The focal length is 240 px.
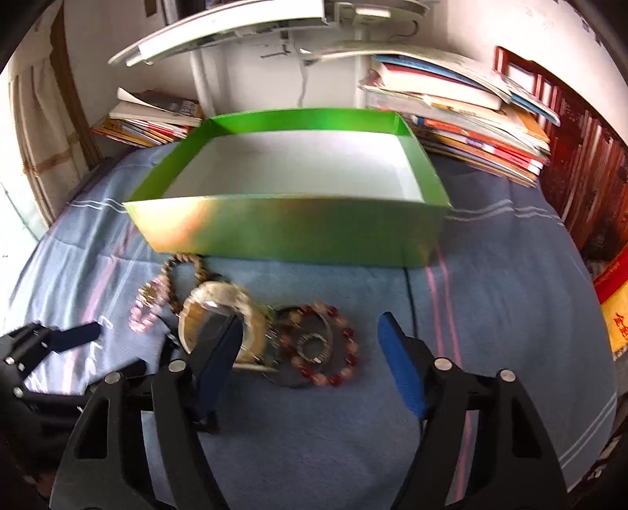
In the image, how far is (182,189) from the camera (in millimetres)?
262

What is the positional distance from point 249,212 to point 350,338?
0.376 feet

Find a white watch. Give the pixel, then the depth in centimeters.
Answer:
(219, 306), 15.2 centimeters

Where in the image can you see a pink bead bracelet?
(146,310)

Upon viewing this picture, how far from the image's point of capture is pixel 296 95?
473 millimetres

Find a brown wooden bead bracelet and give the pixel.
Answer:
(188,267)

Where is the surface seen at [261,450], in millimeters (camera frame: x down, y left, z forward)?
(126, 32, 115)

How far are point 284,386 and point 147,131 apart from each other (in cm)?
56.3

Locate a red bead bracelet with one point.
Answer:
(338, 345)

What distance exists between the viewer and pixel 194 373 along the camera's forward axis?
6.7 centimetres

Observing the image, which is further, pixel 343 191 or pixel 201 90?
pixel 201 90

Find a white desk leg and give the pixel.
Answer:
(204, 79)

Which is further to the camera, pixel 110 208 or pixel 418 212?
pixel 110 208

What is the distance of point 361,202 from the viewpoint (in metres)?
0.149

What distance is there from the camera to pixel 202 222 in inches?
7.05

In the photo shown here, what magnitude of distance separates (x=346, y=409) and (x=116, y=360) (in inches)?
7.90

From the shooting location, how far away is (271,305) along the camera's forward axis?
18.6 centimetres

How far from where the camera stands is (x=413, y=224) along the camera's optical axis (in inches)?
6.23

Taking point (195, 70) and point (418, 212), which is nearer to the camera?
point (418, 212)

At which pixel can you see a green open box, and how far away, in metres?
(298, 232), 0.177 metres

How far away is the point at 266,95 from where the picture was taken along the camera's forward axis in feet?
1.563

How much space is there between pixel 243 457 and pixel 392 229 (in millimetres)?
188

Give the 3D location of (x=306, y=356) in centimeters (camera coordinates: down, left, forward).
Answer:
(7.0, 0.3, 15.8)
